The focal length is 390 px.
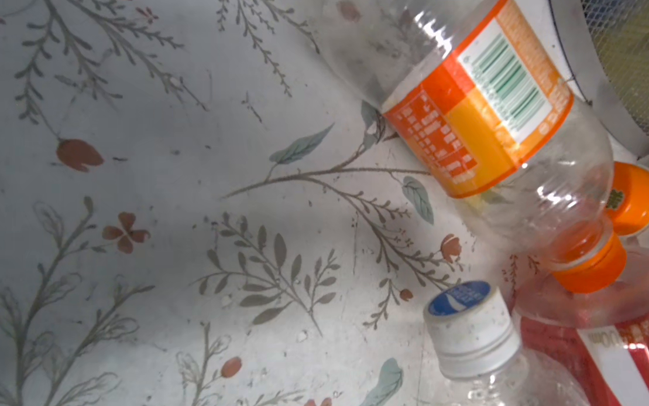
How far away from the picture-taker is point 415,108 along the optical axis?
0.131 metres

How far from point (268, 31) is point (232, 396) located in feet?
0.422

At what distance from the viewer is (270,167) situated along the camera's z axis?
15.7 cm

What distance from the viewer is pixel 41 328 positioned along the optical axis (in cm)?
13.2

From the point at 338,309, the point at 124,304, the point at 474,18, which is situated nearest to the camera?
the point at 474,18

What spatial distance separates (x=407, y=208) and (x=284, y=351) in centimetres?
7.6

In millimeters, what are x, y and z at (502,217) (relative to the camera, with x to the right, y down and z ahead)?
(66, 5, 138)

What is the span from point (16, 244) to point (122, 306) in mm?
33

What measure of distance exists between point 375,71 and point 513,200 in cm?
6.3

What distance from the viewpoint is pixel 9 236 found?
13.3 centimetres

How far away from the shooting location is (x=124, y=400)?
0.446ft

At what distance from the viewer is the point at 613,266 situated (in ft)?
0.480

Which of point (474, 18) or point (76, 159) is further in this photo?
point (76, 159)

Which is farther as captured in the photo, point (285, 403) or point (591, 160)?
point (285, 403)

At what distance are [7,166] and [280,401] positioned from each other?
0.112 meters

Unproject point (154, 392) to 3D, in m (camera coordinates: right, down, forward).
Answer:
(-0.057, 0.061, 0.139)

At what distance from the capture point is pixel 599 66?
194 mm

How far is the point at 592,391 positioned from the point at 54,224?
195 millimetres

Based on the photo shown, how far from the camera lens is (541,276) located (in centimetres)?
17.9

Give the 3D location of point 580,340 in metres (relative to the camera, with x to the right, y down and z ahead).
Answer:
(0.098, 0.049, 0.134)

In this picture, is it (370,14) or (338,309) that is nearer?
(370,14)

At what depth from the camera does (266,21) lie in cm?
16.2

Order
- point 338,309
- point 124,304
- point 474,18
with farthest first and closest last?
point 338,309 → point 124,304 → point 474,18
